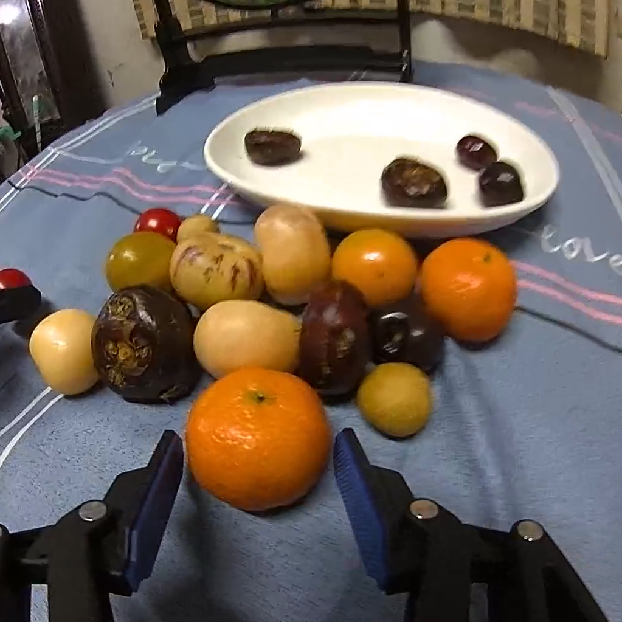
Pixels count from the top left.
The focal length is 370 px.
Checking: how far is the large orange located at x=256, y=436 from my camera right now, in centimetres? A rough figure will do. 10 cm.
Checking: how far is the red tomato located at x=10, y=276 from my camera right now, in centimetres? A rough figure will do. 18 cm.
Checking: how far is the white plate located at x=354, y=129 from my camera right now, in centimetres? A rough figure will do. 28 cm.
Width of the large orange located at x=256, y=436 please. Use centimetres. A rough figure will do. 4 cm.
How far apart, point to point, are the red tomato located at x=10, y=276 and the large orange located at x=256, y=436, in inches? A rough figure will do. 7 in.
